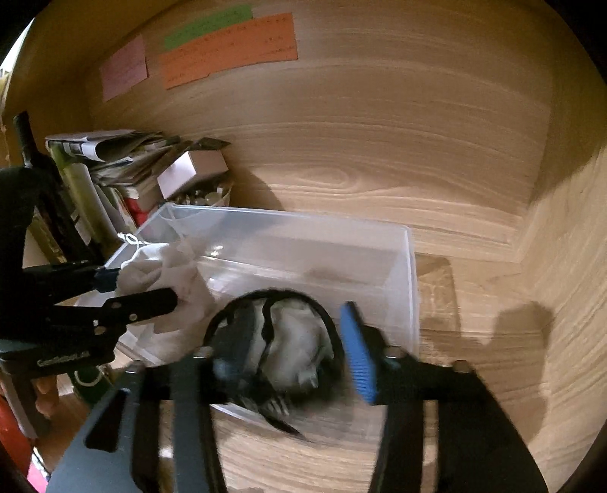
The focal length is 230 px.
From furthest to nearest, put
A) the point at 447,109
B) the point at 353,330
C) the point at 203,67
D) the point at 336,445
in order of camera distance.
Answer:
the point at 203,67 > the point at 447,109 > the point at 336,445 > the point at 353,330

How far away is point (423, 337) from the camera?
0.578 feet

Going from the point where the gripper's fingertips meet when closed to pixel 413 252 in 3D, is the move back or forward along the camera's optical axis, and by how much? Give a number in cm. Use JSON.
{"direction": "forward", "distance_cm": 2.3}

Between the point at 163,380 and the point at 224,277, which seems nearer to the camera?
the point at 163,380

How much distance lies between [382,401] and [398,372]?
0.01 meters

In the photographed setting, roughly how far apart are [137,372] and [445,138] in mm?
315

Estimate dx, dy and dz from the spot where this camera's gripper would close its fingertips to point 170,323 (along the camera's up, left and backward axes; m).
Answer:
(-0.017, 0.096, -0.021)

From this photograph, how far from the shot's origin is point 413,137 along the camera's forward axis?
0.705ft

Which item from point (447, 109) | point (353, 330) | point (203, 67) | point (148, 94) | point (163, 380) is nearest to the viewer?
point (163, 380)

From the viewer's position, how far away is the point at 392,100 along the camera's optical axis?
196mm

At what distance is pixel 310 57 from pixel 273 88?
0.06 metres

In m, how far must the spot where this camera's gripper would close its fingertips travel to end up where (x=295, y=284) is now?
0.11

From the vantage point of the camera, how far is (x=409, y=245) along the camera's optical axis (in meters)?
0.16

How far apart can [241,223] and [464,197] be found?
10.50 inches

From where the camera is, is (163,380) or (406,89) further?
(406,89)

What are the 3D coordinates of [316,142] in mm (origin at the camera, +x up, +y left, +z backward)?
(130, -22, -256)

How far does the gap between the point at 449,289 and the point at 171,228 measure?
0.32m

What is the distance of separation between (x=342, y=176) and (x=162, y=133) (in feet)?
0.95

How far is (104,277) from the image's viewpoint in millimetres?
141

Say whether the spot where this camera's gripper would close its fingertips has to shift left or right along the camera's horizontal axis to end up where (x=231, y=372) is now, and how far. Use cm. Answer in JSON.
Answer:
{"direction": "left", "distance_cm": 2.5}

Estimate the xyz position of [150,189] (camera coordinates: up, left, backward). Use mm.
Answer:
(85, 201, -265)

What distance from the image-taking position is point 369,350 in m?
0.08

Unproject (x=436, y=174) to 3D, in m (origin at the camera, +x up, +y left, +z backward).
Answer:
(0.092, -0.164, -0.233)

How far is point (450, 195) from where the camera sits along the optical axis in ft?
0.79

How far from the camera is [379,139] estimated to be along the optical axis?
0.759 ft

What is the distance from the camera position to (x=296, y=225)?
0.664 ft

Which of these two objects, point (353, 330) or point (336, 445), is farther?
point (336, 445)
